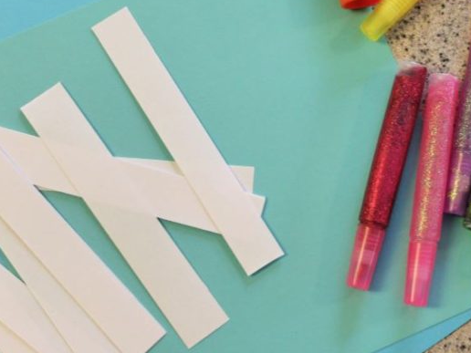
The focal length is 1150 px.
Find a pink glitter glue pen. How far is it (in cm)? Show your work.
Location: (431, 184)
Edge pixels: (415, 305), (444, 73)
Size in the image = √((444 − 415)² + (305 − 73)²) = 234 px
True size ≈ 11.3 cm
Depth = focal length × true size / size in the image = 1150 × 11.3 / 234 = 55.5 cm
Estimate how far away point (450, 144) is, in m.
0.561
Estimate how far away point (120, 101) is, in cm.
58.4
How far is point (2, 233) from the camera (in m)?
0.575
